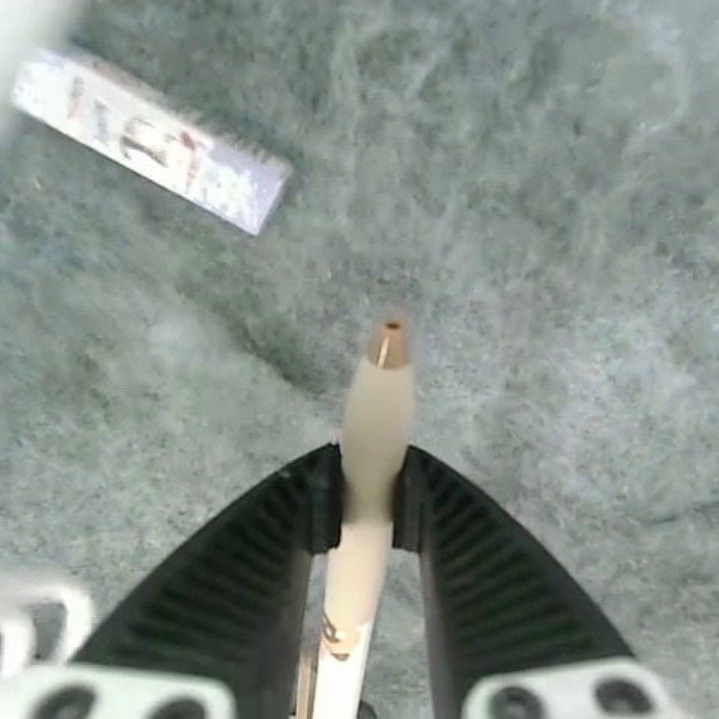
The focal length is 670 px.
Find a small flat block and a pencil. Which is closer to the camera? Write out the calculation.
Small flat block: at (150, 138), depth ≈ 15.6 cm
Pencil: at (376, 396), depth ≈ 11.7 cm
Depths: 11.7 < 15.6
Closer to the camera: pencil
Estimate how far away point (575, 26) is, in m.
0.153
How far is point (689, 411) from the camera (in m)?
0.203
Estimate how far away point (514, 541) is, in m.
0.105
